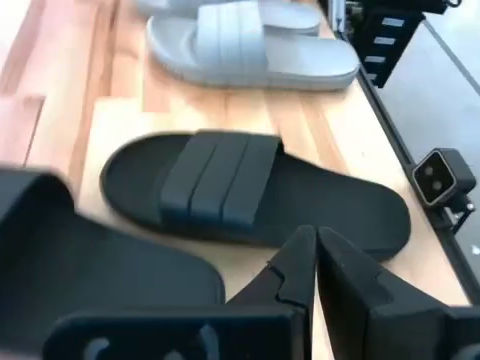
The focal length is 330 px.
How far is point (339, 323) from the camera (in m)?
0.074
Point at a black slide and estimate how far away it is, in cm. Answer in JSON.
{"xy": [212, 185], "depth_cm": 25.2}
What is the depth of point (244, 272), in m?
0.267
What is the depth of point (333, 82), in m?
0.438
